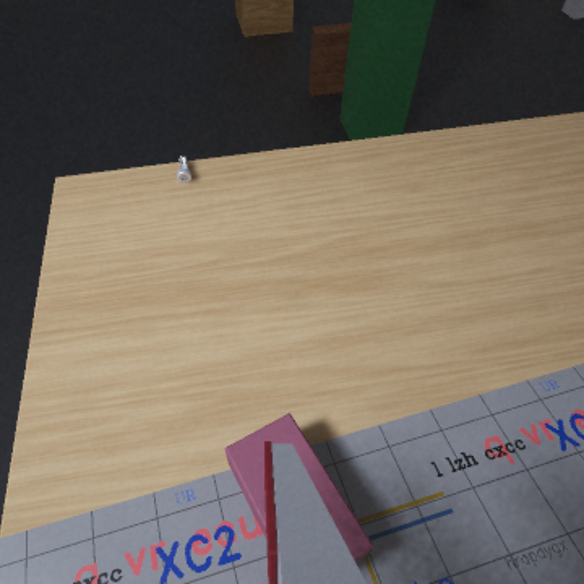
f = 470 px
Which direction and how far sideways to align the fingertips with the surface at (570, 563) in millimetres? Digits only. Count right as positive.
181
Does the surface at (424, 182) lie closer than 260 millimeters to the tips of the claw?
No.
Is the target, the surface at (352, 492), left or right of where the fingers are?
right
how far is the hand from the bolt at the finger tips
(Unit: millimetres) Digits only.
322
